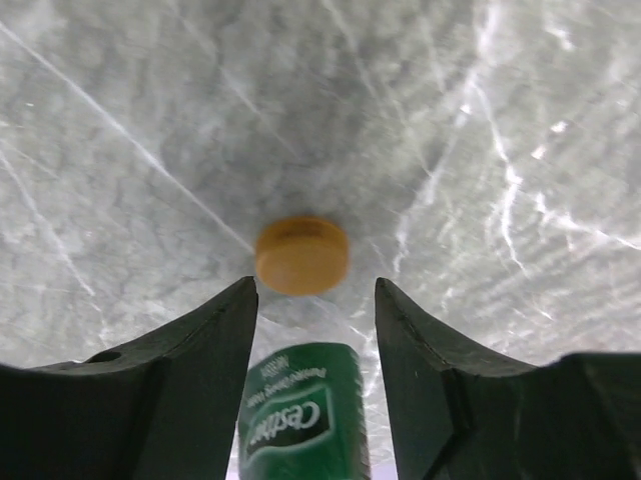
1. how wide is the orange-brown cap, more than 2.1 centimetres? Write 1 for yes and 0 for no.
1
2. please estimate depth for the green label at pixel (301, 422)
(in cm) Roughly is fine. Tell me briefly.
15 centimetres or so.
